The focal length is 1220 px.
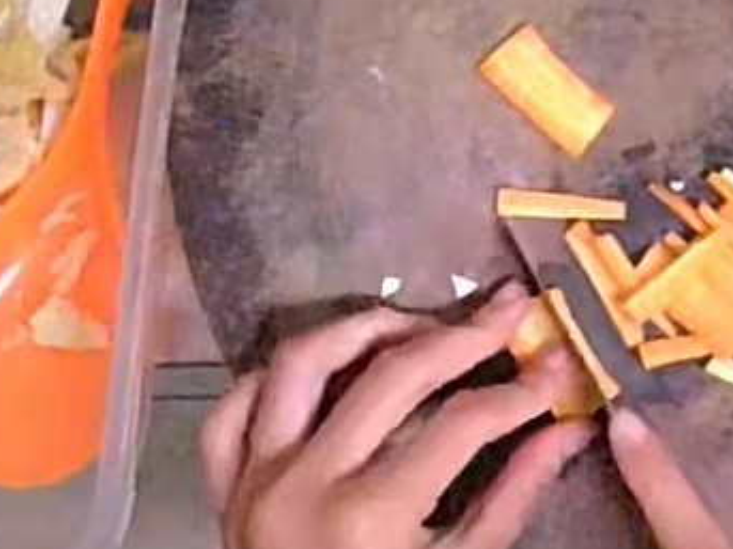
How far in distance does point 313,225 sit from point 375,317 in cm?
3.5

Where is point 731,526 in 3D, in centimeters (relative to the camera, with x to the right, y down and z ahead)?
(10.5, 7.3, 34.8)

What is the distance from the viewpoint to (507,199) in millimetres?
349

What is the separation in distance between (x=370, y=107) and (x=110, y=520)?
135mm

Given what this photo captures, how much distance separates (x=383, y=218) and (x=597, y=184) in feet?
0.20

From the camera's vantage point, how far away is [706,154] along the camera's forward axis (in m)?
0.34

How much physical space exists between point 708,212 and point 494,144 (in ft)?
0.21

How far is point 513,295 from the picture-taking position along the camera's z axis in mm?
343

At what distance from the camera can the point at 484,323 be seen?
341 mm

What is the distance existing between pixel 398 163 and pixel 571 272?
5.9 centimetres

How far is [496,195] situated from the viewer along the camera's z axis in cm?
35.0

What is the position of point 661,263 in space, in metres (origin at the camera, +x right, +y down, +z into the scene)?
(0.084, -0.003, 0.344)

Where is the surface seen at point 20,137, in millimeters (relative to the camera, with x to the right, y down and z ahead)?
(-106, -43, 398)

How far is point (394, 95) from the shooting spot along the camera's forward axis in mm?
353

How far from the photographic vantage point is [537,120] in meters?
0.35

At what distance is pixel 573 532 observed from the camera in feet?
1.16

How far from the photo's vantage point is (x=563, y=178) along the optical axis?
1.144ft
